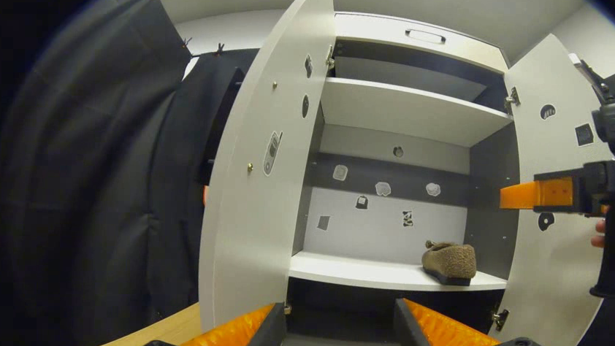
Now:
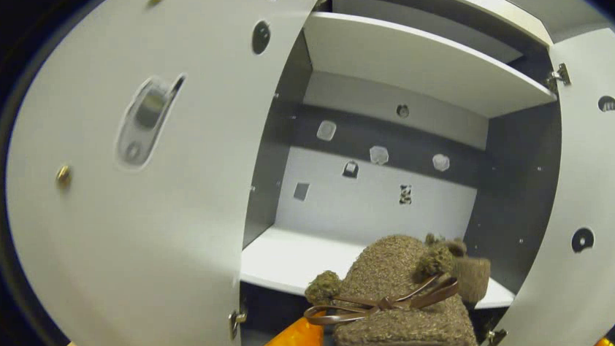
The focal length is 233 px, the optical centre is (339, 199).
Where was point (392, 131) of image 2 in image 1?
[392, 168]
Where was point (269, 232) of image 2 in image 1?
[301, 253]
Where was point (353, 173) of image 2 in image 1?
[364, 205]
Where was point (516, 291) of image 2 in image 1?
[507, 277]
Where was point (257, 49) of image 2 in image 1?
[304, 114]
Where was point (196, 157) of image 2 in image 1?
[282, 176]
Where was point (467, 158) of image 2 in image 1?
[454, 183]
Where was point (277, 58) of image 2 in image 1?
[312, 119]
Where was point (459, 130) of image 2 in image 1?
[446, 161]
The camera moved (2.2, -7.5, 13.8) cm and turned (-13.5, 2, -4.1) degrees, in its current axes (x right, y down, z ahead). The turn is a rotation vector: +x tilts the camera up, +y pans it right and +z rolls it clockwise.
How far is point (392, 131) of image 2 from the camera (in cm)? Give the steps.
Match in image 1: (392, 168)
Lens distortion: too large to triangulate
Estimated depth ≈ 55.3 cm
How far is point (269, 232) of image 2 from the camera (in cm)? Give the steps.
Match in image 1: (301, 253)
Lens distortion: too large to triangulate
Estimated depth ≈ 50.6 cm
